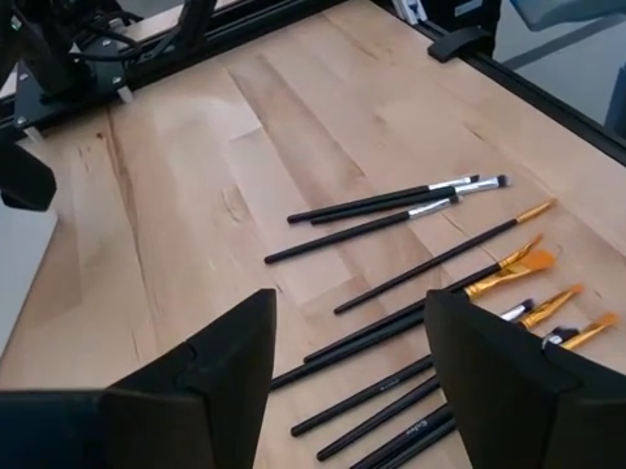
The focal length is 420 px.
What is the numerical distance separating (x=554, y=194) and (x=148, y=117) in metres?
0.384

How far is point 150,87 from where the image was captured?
47.9 cm

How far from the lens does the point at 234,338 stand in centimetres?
7.7

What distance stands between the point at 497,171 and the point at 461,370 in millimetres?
254

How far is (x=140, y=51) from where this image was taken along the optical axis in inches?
19.20

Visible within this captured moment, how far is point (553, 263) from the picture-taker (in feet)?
0.825

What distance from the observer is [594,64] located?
158.8 centimetres

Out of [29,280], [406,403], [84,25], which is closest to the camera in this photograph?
[406,403]

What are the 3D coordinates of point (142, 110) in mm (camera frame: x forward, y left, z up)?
(455, 183, 134)

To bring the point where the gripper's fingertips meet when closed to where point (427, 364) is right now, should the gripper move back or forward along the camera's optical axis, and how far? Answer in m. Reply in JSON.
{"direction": "forward", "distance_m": 0.120}

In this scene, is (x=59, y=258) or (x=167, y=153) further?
(x=167, y=153)

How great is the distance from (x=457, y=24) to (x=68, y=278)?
1.886 feet

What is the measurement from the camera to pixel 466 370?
83mm

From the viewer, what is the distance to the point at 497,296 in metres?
0.247

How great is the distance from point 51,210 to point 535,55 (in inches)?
73.79

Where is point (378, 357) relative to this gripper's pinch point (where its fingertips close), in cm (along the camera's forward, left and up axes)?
(13.0, -2.7, -5.0)

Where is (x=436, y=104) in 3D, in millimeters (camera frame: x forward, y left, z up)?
(364, -106, 112)

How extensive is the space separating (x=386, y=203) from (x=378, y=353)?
4.33 inches

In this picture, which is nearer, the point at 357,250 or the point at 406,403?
the point at 406,403

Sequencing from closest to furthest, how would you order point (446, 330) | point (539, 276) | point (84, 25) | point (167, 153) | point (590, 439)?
point (590, 439)
point (446, 330)
point (539, 276)
point (167, 153)
point (84, 25)

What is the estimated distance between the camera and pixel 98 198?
37.8cm

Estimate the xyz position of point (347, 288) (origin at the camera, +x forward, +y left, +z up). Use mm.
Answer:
(270, -22, -35)

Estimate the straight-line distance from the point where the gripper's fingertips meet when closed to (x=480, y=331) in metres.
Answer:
0.037

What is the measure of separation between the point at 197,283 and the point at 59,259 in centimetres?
13.2

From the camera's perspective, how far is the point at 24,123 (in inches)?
17.44

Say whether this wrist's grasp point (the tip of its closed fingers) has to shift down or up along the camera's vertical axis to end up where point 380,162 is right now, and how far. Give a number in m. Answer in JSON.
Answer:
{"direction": "up", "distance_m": 0.077}

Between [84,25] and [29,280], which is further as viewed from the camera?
[84,25]
